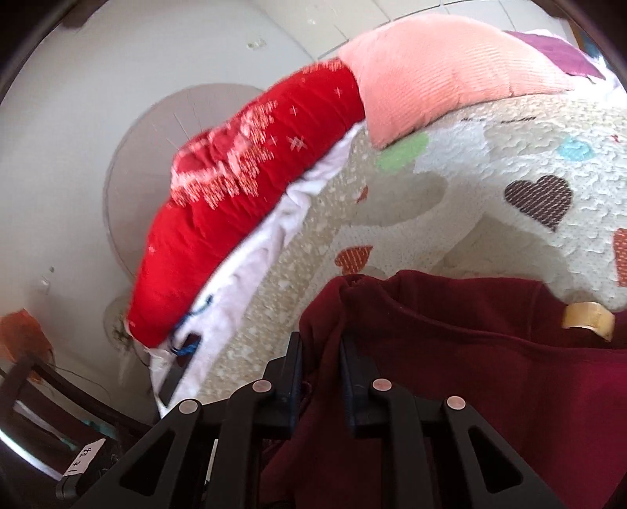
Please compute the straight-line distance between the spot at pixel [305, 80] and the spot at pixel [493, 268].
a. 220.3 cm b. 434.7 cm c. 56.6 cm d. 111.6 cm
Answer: c
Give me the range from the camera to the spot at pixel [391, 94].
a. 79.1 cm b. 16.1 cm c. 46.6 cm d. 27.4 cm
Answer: d
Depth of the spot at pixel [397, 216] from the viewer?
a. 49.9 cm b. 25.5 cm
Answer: b
